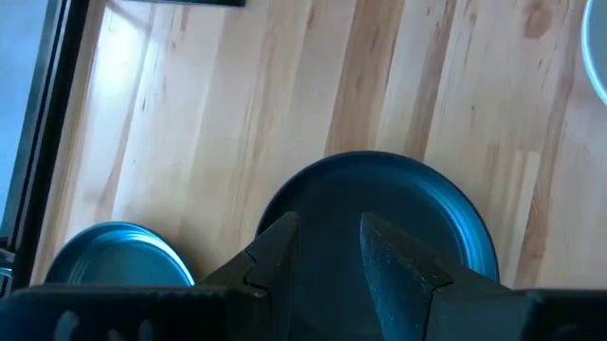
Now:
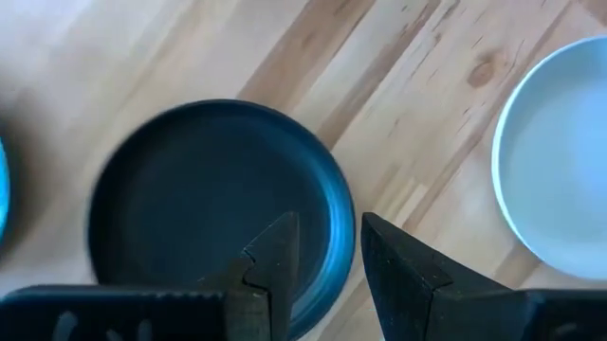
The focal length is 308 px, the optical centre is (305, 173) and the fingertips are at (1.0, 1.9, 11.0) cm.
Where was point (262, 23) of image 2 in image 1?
[317, 90]
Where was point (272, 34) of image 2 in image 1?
[330, 92]
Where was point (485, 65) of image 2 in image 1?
[537, 13]
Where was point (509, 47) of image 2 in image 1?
out of view
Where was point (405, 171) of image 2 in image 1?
[507, 147]
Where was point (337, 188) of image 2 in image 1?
[444, 191]
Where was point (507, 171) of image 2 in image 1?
out of view
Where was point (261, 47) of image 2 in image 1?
[325, 107]
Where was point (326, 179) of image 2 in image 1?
[431, 187]
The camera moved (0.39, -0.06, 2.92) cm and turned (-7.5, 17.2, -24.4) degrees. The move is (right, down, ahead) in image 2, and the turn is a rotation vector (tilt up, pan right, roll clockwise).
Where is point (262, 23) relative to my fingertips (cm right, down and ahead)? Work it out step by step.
Same point in image 1: (317, 90)
Lens distortion: small, but the parallax is too slight for a reliable depth
Depth by eye ≈ 25.0 cm
Right of the camera = (x - centre x) · depth / focal length = (262 - 305) · 25.0 / 308 = -3.5 cm
Down from the camera = (y - centre y) · depth / focal length = (23 - 173) · 25.0 / 308 = -12.2 cm
Offset = (right, down, depth) - fingertips = (-3.5, -12.2, 25.0) - (1.0, 1.9, 11.0) = (-4.5, -14.1, 14.0) cm
Would the fingertips close on that exact spot? no
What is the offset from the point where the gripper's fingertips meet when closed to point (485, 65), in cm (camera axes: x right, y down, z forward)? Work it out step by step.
Same point in image 1: (537, 13)
Lens distortion: small, but the parallax is too slight for a reliable depth
Depth by eye ≈ 26.4 cm
Right of the camera ≈ 15.6 cm
Down from the camera ≈ -9.3 cm
Offset = (right, down, depth) - fingertips = (15.6, -9.3, 26.4) - (1.0, 1.9, 11.0) = (14.6, -11.2, 15.4) cm
Would the fingertips close on that exact spot? no
